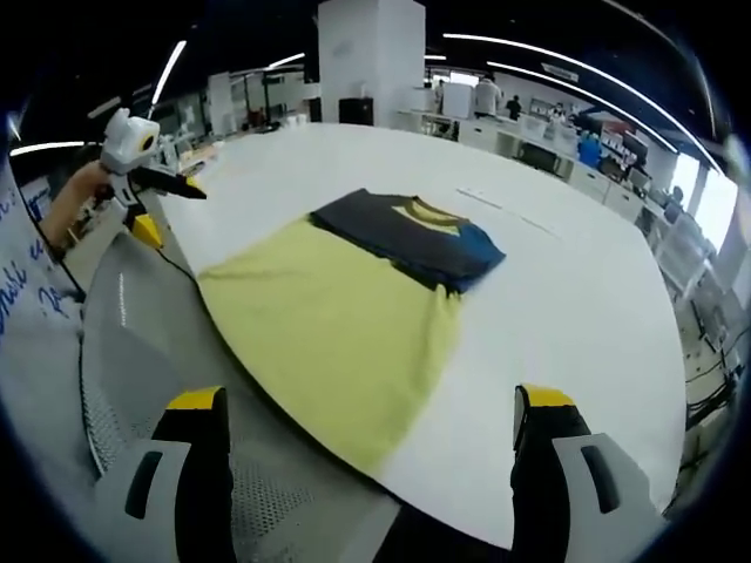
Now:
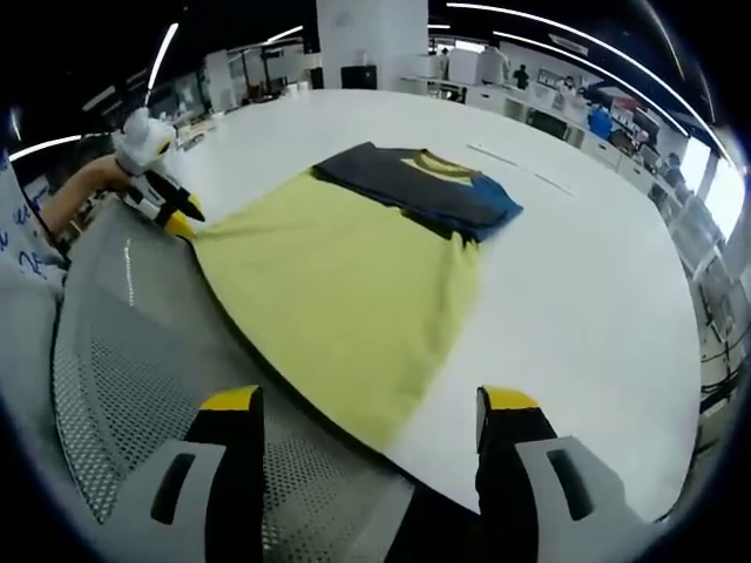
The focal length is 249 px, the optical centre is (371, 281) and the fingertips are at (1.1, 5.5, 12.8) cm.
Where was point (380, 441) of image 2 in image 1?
[370, 467]
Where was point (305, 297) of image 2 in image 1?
[304, 342]
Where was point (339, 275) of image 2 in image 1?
[334, 324]
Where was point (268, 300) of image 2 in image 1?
[270, 343]
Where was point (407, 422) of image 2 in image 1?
[394, 451]
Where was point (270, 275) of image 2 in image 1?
[272, 320]
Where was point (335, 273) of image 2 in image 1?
[330, 322]
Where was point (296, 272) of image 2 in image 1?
[295, 319]
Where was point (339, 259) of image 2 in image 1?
[334, 309]
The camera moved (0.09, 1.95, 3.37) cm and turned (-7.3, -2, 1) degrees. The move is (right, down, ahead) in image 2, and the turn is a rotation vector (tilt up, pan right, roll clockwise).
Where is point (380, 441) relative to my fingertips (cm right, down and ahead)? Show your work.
Same point in image 1: (370, 467)
Lens distortion: too large to triangulate
Estimated depth ≈ 14.9 cm
Right of the camera ≈ 0.7 cm
Down from the camera ≈ 11.2 cm
Offset = (right, down, depth) - fingertips = (0.7, 11.2, 14.9) - (1.1, 5.5, 12.8) = (-0.4, 5.7, 2.1) cm
Between the fingers? no
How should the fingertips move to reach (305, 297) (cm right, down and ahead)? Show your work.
Same point in image 1: (304, 342)
Lens distortion: too large to triangulate
Estimated depth ≈ 23.1 cm
Right of the camera = (x - centre x) × depth / focal length = (305 - 371) × 23.1 / 249 = -6.1 cm
Down from the camera = (y - centre y) × depth / focal length = (297 - 281) × 23.1 / 249 = 1.5 cm
Offset = (right, down, depth) - fingertips = (-6.1, 1.5, 23.1) - (1.1, 5.5, 12.8) = (-7.2, -4.0, 10.3) cm
Between the fingers? no
